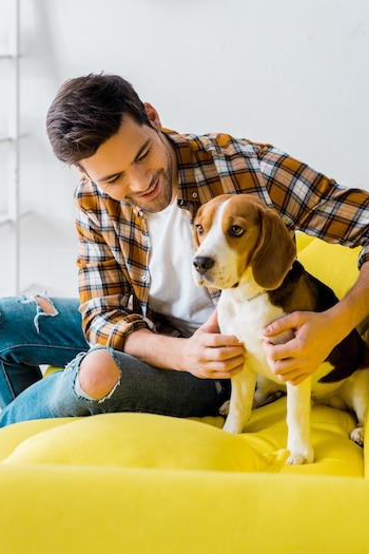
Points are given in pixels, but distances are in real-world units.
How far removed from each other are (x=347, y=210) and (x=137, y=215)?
19.1 inches

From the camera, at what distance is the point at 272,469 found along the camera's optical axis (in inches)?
56.0

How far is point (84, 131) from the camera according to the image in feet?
5.43

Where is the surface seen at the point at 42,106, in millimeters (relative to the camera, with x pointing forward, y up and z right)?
(3308, 695, -577)

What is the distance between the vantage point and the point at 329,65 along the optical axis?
3.05m

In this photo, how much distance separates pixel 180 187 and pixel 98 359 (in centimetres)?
44

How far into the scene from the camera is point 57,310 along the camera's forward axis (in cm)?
218

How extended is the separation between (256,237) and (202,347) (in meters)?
0.27

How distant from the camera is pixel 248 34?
308 cm

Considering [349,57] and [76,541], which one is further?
[349,57]

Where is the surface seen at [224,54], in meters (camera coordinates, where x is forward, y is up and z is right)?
(3.12, 0.85, 0.15)

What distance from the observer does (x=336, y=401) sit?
73.1 inches

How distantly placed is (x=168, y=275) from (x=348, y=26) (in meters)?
1.55

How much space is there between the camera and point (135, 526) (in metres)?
1.02

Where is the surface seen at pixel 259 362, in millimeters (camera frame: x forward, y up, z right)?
(1602, -168, 148)

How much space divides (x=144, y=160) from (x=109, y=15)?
1620 mm

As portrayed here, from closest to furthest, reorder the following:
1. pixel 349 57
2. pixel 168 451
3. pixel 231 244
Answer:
pixel 168 451
pixel 231 244
pixel 349 57

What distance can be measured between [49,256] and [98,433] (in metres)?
2.24

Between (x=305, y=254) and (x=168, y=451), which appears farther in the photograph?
(x=305, y=254)

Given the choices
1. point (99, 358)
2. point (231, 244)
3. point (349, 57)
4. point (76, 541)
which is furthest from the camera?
point (349, 57)

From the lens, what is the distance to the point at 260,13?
10.0 feet

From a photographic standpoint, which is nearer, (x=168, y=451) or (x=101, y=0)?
(x=168, y=451)

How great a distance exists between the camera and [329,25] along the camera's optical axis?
3.02m
